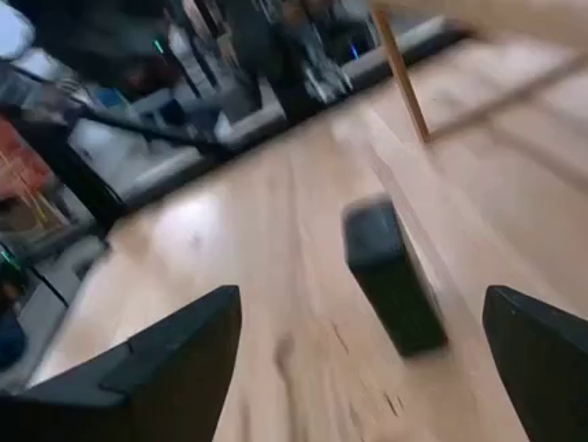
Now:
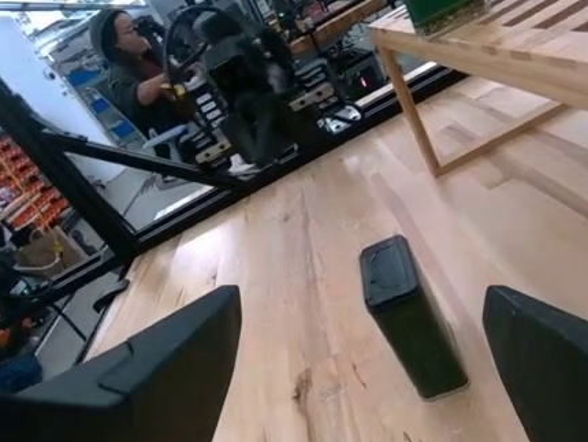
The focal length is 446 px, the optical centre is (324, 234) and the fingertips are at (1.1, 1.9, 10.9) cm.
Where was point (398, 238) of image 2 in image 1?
[385, 205]
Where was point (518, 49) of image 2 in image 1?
out of view
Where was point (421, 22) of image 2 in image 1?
out of view
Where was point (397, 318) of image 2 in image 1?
[378, 276]
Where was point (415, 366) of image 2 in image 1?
[396, 326]
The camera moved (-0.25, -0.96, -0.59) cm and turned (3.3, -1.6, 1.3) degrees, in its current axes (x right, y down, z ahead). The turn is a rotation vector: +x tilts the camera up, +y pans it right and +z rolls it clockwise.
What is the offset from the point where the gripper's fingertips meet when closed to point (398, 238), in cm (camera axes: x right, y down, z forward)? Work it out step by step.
Same point in image 1: (385, 205)
Lens distortion: small
With the camera's turn undone = (385, 205) rotated by (-3.3, 1.6, -1.3) degrees = (397, 229)
Parallax in y = 229 - 238 = -9 px, too small to triangulate
Depth: about 27.1 cm
Right of the camera = (x - centre x) * depth / focal length = (398 - 324) * 27.1 / 446 = 4.5 cm
Down from the camera = (y - centre y) * depth / focal length = (238 - 234) * 27.1 / 446 = 0.2 cm
From the fingertips = (right, down, depth) - fingertips = (4.5, 0.2, 27.1) - (1.1, 1.9, 10.9) = (3.4, -1.7, 16.2) cm
Between the fingers? no
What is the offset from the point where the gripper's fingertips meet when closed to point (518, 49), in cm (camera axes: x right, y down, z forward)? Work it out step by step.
Same point in image 1: out of view, so can't triangulate
Depth: about 17.3 cm
Right of the camera = (x - centre x) * depth / focal length = (518 - 324) * 17.3 / 446 = 7.5 cm
Down from the camera = (y - centre y) * depth / focal length = (49 - 234) * 17.3 / 446 = -7.2 cm
From the fingertips = (right, down, depth) - fingertips = (7.5, -7.2, 17.3) - (1.1, 1.9, 10.9) = (6.4, -9.1, 6.4) cm
Between the fingers? no
